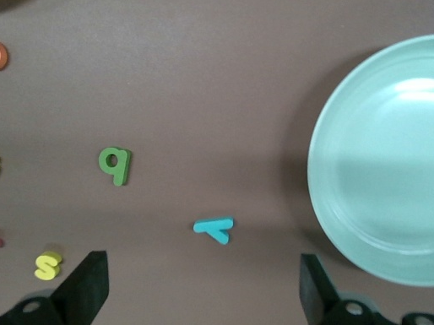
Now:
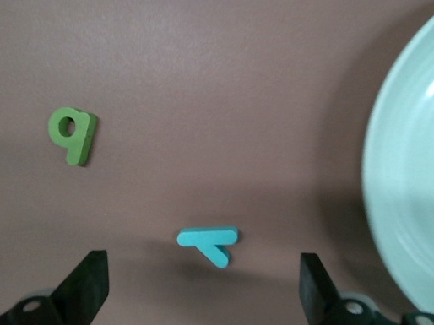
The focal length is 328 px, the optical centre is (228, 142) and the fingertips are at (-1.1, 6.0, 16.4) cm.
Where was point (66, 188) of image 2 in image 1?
[114, 201]
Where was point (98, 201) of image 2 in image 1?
[137, 208]
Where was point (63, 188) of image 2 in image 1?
[112, 201]
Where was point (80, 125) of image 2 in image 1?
[121, 159]
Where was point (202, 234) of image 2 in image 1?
[210, 223]
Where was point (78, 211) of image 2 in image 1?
[123, 216]
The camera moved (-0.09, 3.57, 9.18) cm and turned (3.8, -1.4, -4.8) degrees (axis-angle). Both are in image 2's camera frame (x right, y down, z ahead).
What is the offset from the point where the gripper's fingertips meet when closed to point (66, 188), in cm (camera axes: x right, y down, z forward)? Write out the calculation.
Same point in image 1: (114, 201)
Lens distortion: small
Corrected for the turn = (114, 201) rotated by (-3.8, 1.4, 4.8) degrees = (116, 214)
Shift in x = 116 - 66 = 50 px
Pixels from centre = 116 - 228 = -112 px
Depth = (focal length * move right - pixels from centre * move ahead) / shift = (328 * (-0.09) - (-112) * 9.18) / 50 = (-29.52 - (-1028.16)) / 50 = 998.64 / 50 = 20.0 cm
Right of the camera ≈ -10.0 cm
Down from the camera ≈ 2.9 cm
Offset = (right, down, depth) - fingertips = (-10.0, 2.9, 20.0) - (-1.1, 6.0, 16.4) = (-8.9, -3.1, 3.6) cm
Between the fingers? no
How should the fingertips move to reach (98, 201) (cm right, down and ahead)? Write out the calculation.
Same point in image 1: (137, 208)
Lens distortion: small
Corrected for the turn = (137, 208) rotated by (-3.8, 1.4, 4.8) degrees = (138, 223)
Shift in x = 138 - 98 = 40 px
Pixels from centre = 138 - 228 = -90 px
Depth = (focal length * move right - pixels from centre * move ahead) / shift = (328 * (-0.09) - (-90) * 9.18) / 40 = (-29.52 - (-826.2)) / 40 = 796.68 / 40 = 19.9 cm
Right of the camera = (x - centre x) * depth / focal length = (98 - 228) * 19.9 / 328 = -7.9 cm
Down from the camera = (y - centre y) * depth / focal length = (201 - 142) * 19.9 / 328 = 3.6 cm
Offset = (right, down, depth) - fingertips = (-7.9, 3.6, 19.9) - (-1.1, 6.0, 16.4) = (-6.8, -2.4, 3.5) cm
Between the fingers? no
